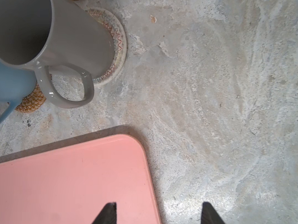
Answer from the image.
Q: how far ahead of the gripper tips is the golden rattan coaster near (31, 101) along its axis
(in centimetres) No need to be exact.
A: 22cm
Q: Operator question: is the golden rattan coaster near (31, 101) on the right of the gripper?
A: no
